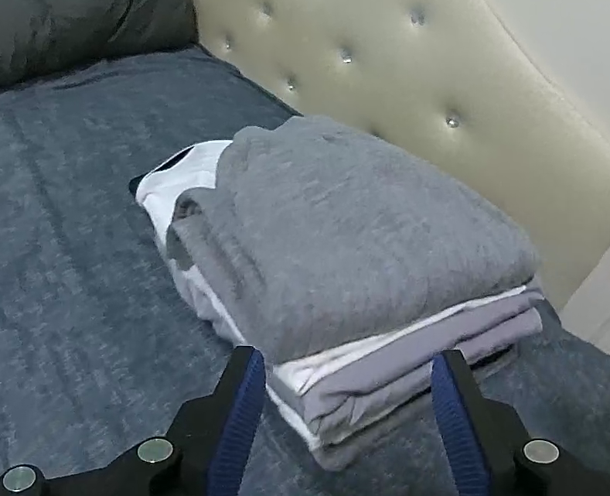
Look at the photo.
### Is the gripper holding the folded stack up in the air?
No, it's resting on the bed.

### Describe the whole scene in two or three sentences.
A stack of folded clothes or fabrics in grey, white and pale purple sits on a dark blue-grey bed cover. Behind it is a cream padded panel with shiny buttons, and a dark pillow or cushion is at the top left. Two dark gripper fingers with blue inner sides reach in from the bottom.

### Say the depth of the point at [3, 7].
The camera is 0.631 m from the point at [3, 7].

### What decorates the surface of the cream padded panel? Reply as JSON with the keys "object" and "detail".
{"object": "cream padded panel", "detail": "tufted with shiny buttons"}

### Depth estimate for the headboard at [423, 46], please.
Estimated at 0.529 m.

